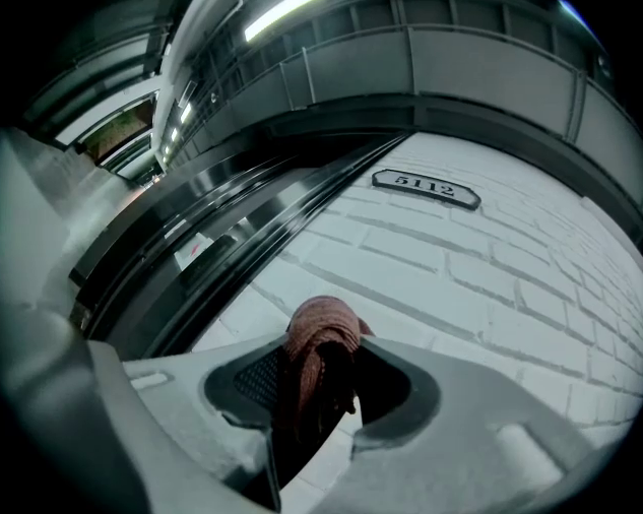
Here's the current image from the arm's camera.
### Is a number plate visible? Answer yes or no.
yes

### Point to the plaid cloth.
This image doesn't seem to have a plaid cloth in it.

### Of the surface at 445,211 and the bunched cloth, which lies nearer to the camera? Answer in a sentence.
Between the surface at 445,211 and the bunched cloth, the lens is nearest to the bunched cloth.

